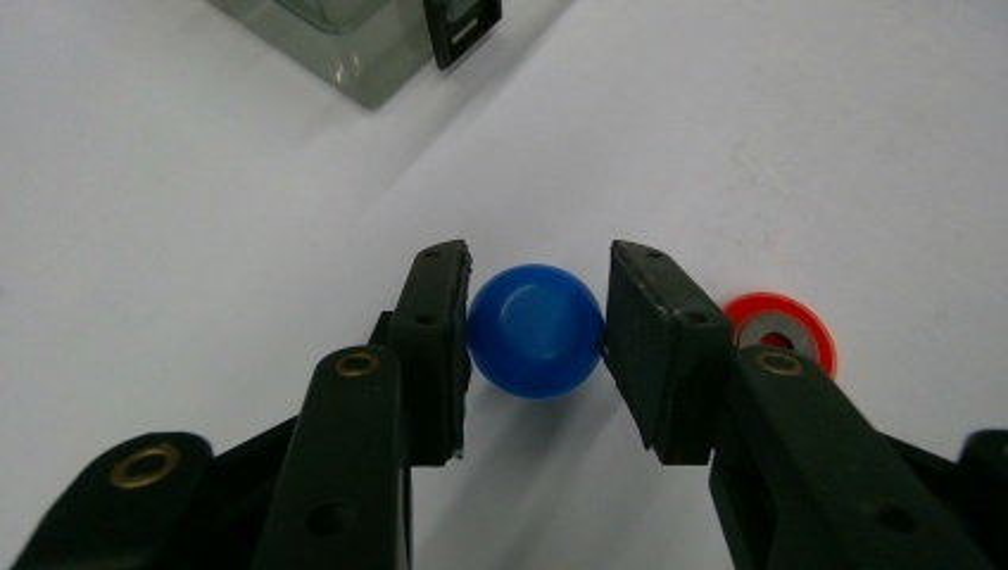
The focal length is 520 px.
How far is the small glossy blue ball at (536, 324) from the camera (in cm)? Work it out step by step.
Real size ≈ 2.5 cm
Edges: (536, 264), (536, 397)
Size in the image = 397 - 264 = 133 px
Depth = focal length × real size / size in the image = 520 × 2.5 / 133 = 9.8 cm
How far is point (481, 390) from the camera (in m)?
0.126
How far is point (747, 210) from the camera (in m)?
0.142
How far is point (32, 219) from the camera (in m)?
0.147
